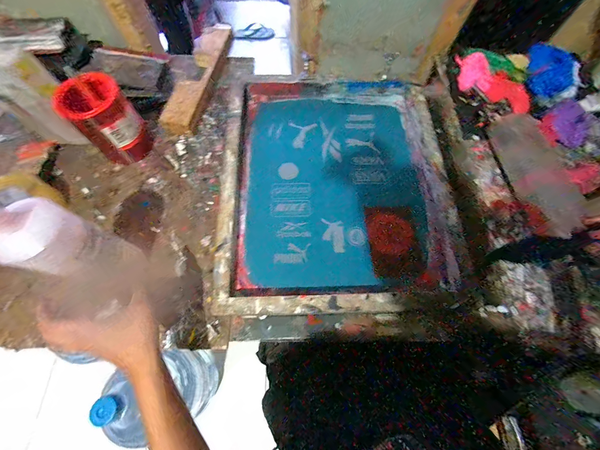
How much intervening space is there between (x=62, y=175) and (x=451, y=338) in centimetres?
83.8

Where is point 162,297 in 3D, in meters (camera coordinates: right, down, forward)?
(-0.245, 0.129, 0.466)

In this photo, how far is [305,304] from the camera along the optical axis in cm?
43.5

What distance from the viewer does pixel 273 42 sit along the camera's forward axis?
1.735 m

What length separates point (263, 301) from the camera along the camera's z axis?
17.24 inches

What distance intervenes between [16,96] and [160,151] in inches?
9.35

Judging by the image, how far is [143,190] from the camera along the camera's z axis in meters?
0.556

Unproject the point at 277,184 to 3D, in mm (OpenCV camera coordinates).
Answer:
(-48, -87, 568)

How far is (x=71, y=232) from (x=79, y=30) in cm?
60.9

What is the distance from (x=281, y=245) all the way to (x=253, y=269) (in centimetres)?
7.1

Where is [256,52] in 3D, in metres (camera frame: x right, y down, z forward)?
(-0.285, -1.140, 1.732)

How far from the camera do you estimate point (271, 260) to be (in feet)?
1.671

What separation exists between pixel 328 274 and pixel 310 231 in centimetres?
9.1

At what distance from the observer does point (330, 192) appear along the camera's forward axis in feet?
1.836

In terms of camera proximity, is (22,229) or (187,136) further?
(187,136)

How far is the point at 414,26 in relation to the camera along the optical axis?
69.3 cm

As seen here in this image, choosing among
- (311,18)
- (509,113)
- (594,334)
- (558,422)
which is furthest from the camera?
(311,18)

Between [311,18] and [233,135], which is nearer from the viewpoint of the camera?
[233,135]

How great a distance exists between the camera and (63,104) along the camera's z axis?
0.462 m

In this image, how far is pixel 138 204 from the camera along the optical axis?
1.782ft

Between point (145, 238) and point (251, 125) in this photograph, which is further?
point (251, 125)

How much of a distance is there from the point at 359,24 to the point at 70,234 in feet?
2.380

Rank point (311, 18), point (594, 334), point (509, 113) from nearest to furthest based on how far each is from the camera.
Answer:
point (594, 334) < point (509, 113) < point (311, 18)
